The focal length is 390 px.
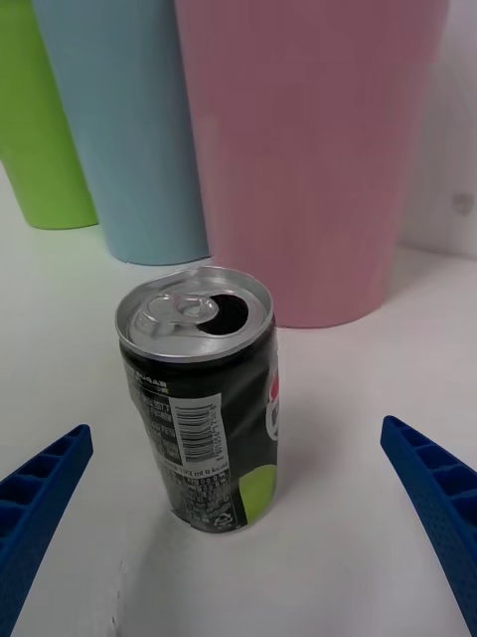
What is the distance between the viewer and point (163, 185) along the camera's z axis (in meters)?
0.33

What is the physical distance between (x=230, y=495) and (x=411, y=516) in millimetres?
84

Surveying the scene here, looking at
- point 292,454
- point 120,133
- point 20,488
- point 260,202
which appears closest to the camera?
point 20,488

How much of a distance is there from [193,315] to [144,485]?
0.11 meters

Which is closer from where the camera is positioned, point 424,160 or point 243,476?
point 243,476

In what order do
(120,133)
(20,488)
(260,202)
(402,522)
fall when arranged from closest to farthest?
(20,488), (402,522), (260,202), (120,133)

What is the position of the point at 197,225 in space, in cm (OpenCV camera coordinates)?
(-3.4, -8.8, 35.7)

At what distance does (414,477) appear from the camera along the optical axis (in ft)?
0.38

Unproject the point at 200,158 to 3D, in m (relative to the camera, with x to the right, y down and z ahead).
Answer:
(-0.023, -0.108, 0.258)

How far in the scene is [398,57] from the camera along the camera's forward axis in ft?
0.62

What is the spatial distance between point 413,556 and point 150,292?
0.15 meters

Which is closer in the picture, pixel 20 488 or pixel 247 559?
pixel 20 488

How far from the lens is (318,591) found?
150 millimetres

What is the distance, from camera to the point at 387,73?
193 mm

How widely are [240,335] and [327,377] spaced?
13.9 centimetres

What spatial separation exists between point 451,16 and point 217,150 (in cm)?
20.6

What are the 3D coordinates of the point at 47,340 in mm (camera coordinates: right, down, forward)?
(-142, 15, 294)

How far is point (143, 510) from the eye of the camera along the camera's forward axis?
0.595ft

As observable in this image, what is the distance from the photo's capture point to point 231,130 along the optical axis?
0.22 m

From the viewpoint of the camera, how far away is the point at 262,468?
0.515ft

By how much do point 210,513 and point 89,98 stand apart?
30.1cm

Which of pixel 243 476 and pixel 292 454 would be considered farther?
pixel 292 454

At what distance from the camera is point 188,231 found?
35.8 centimetres
